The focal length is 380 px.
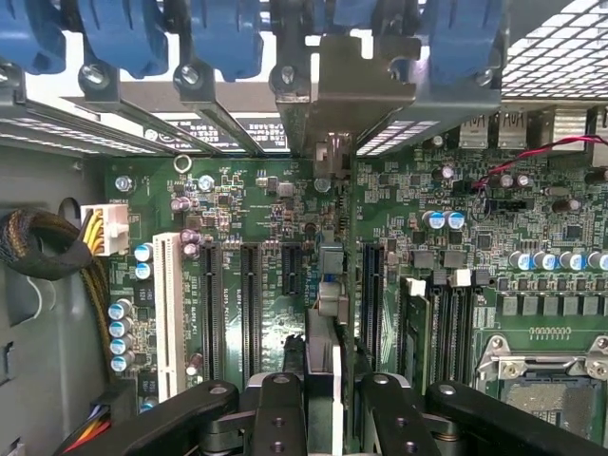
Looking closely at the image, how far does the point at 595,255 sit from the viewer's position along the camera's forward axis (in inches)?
7.45

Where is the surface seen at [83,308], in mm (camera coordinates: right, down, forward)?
(-108, 37, 181)

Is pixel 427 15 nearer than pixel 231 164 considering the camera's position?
Yes

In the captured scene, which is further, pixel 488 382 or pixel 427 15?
pixel 488 382

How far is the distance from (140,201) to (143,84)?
12.0 centimetres

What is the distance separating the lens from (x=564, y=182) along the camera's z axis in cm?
18.7

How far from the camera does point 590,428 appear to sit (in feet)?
0.649

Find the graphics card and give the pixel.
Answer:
[331,285]

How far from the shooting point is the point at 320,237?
0.619ft

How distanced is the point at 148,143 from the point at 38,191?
0.049 meters

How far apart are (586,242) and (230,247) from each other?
18.2 centimetres

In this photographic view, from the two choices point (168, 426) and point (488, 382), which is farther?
point (488, 382)

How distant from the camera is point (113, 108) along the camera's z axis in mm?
86

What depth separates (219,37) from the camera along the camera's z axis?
6.6 cm

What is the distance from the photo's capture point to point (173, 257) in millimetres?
180

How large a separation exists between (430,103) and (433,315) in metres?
0.139

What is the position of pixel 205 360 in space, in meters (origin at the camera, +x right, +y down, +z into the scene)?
(-0.051, 0.066, 0.193)

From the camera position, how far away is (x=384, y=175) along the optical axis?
18.7cm
